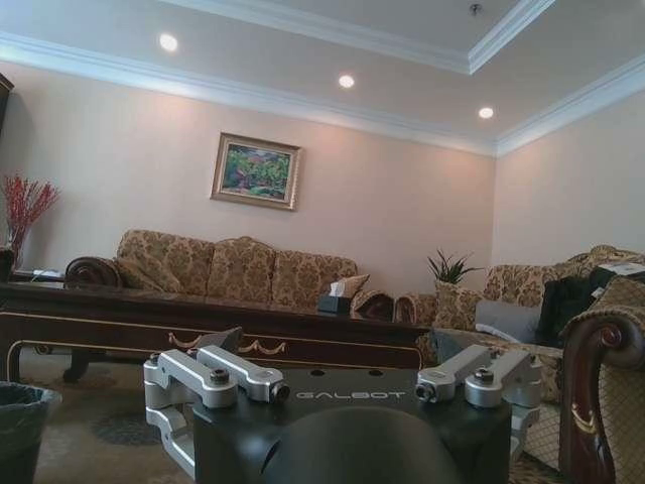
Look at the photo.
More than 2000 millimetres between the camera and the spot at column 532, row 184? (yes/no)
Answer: Yes
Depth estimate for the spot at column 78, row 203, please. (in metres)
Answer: 3.324
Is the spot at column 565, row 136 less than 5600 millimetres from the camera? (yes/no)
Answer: Yes
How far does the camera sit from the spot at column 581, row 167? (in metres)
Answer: 3.172
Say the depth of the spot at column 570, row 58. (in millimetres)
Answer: 2843
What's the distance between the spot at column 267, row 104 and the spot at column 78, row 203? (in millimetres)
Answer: 1897
